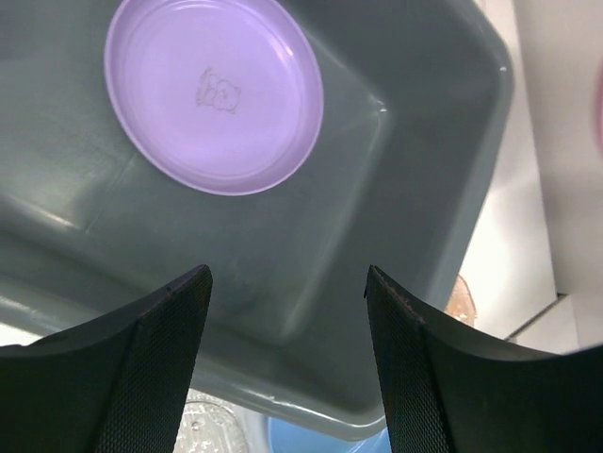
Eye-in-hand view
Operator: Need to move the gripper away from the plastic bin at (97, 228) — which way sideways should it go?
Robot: right
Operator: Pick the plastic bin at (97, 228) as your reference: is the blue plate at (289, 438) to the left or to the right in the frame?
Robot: right
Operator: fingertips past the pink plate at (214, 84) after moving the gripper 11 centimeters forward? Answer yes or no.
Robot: no
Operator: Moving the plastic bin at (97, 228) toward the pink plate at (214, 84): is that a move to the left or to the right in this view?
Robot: right
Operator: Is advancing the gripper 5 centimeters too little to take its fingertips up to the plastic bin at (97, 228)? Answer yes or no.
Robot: yes
